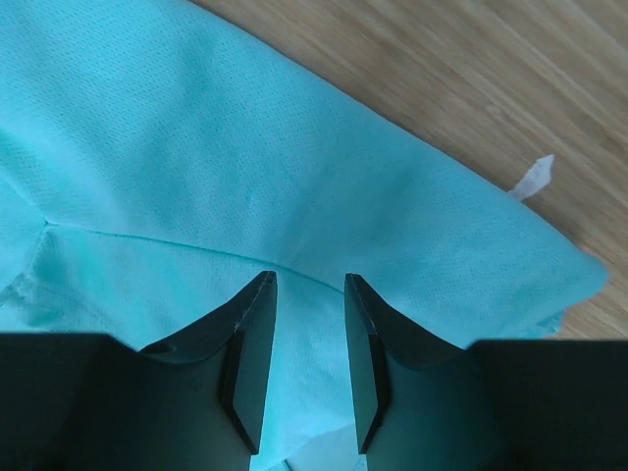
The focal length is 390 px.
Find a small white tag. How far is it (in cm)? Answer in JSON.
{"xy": [535, 177], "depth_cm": 15.4}
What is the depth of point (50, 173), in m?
0.140
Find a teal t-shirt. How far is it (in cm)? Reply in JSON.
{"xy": [245, 147], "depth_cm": 14.9}
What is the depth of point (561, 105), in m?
0.144
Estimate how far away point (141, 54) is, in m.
0.130
